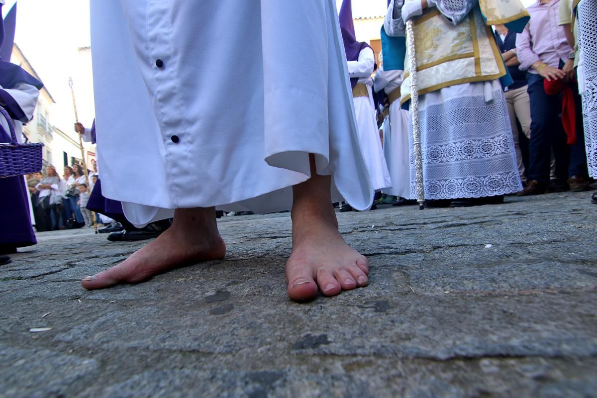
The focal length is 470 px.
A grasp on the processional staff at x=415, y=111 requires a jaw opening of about three centimetres.
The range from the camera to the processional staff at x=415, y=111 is two hundred twenty centimetres.
